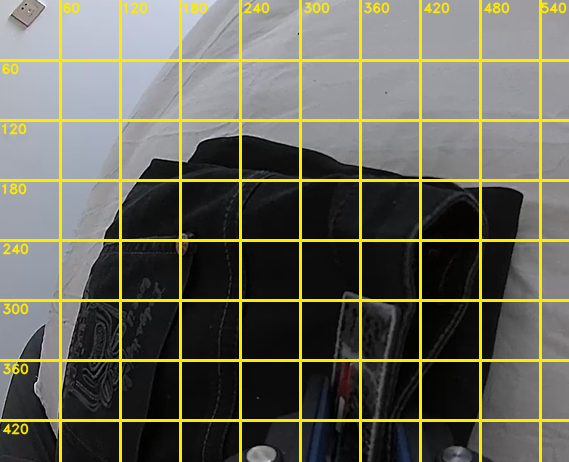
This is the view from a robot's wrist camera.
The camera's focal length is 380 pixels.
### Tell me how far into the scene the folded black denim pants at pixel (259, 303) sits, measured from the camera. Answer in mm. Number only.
150

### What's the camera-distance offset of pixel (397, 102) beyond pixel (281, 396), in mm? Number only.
59

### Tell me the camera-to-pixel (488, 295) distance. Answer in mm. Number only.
113

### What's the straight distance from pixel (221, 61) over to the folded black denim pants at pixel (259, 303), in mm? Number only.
341

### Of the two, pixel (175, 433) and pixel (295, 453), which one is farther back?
pixel (175, 433)

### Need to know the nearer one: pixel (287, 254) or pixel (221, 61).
pixel (287, 254)

